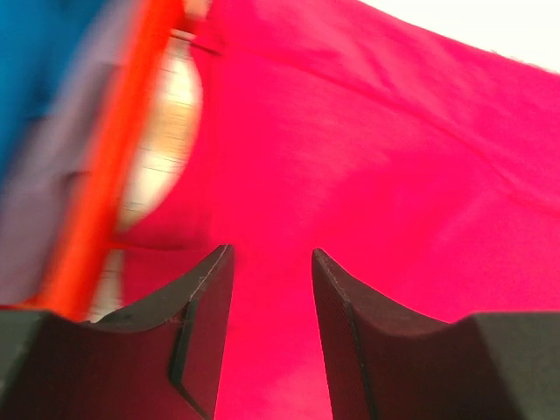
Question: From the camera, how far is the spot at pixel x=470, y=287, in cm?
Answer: 23.6 cm

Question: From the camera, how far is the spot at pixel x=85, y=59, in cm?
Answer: 15.9 cm

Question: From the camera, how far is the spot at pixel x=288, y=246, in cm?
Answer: 22.8 cm

